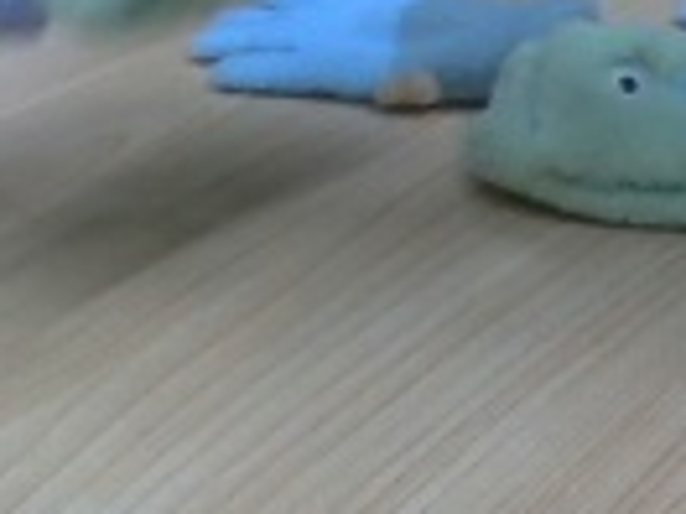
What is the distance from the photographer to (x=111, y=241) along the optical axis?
0.919 ft

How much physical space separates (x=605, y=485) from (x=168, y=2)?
4.79 inches

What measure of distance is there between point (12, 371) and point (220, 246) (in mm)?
60

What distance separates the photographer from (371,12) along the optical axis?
1.224 ft

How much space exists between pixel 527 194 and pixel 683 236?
0.037m

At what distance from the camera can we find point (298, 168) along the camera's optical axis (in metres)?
0.305

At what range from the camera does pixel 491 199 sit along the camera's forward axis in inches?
11.00

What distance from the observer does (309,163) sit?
30.6cm

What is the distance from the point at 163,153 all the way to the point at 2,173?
45 mm

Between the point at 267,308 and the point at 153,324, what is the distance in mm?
25

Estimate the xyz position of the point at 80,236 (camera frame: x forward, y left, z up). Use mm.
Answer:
(283, 65, 5)

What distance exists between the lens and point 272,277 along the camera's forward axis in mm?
258

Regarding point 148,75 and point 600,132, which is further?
point 148,75

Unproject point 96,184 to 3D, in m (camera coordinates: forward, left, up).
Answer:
(0.308, 0.066, 0.019)

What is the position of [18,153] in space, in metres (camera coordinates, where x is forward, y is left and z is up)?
(0.331, 0.093, 0.029)

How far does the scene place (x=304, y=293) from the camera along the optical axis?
0.251 m

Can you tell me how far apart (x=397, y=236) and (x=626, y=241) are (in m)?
0.053

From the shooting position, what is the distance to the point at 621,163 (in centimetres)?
25.3

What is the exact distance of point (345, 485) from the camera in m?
0.194
